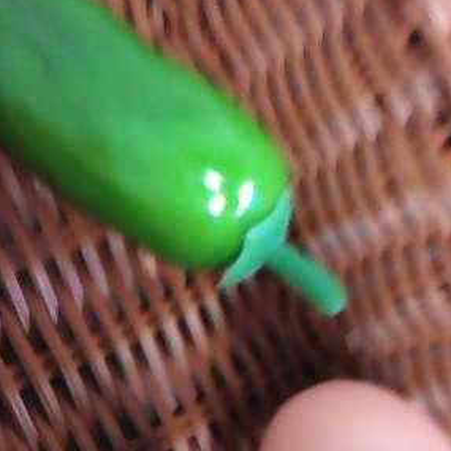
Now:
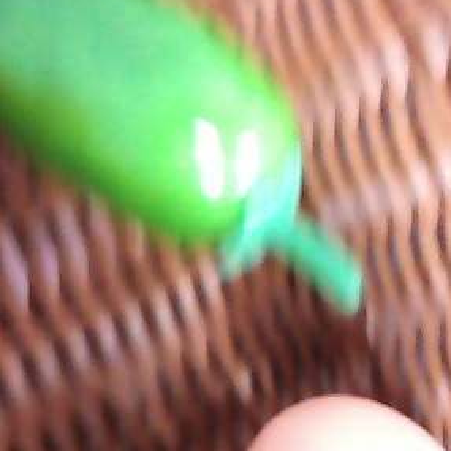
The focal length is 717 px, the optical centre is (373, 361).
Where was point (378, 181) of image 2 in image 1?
[355, 215]
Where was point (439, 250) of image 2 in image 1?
[409, 274]
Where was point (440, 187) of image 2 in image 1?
[408, 221]
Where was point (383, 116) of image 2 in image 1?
[358, 161]
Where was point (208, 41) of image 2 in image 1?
[212, 100]
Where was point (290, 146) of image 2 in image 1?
[282, 184]
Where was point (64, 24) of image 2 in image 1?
[94, 86]
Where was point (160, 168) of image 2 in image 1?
[172, 203]
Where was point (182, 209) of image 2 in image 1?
[190, 238]
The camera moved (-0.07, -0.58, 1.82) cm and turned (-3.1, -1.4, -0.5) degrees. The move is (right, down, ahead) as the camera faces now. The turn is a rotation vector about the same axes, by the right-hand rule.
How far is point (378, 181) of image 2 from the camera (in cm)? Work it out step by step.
Match in image 1: (355, 215)
Lens distortion: small
With the camera's turn undone = (355, 215) rotated by (3.1, 1.4, 0.5) degrees = (374, 174)
Shift in y = 174 - 181 = -7 px, too small to triangulate
Estimated depth ≈ 12.4 cm
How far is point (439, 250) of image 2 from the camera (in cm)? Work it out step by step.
Match in image 1: (409, 274)
Lens distortion: small
With the camera's turn undone = (409, 274) rotated by (3.1, 1.4, 0.5) degrees = (428, 235)
Shift in y = 235 - 250 = -15 px
Pixels from centre = 235 - 361 = -126 px
Depth = (focal length * move down - pixels from centre * move ahead) / shift = (717 * (-0.58) - (-126) * 1.82) / (-15) = (-415.86 - (-229.32)) / (-15) = -186.54 / (-15) = 12.4 cm
